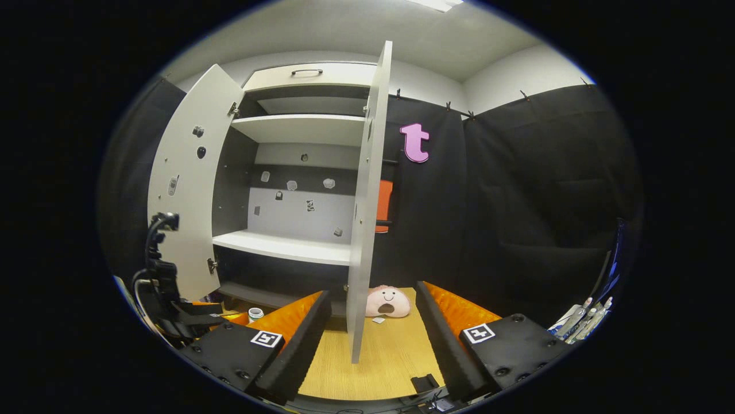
Which one is more distant from the lens: the point at (428, 112) or the point at (420, 340)? Reply in plain English.
It's the point at (428, 112).
Which one is more distant from the lens: the point at (502, 222) or the point at (254, 144)? Reply in plain English.
It's the point at (502, 222).
Which one is more distant from the lens: the point at (463, 130) or the point at (511, 219)? Reply in plain English.
It's the point at (463, 130).
How far is the point at (414, 276) from me, looking through this camera? No need to be exact. Reply in plain English.
About 39 inches from the camera.
How long would a straight line from the point at (428, 112) to the point at (414, 276) be? No need to be exact. Reply in plain English.
47 inches
Estimate how far the point at (502, 222) lies from the point at (463, 130) in the physical scene. No need to be exact. Reply in plain English.
Looks like 29 inches.
